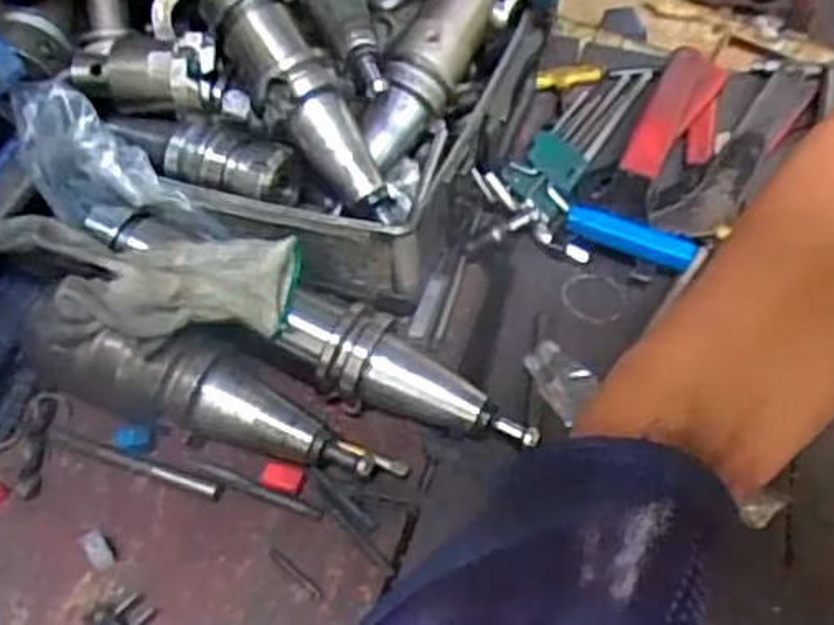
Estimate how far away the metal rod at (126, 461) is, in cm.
52.4
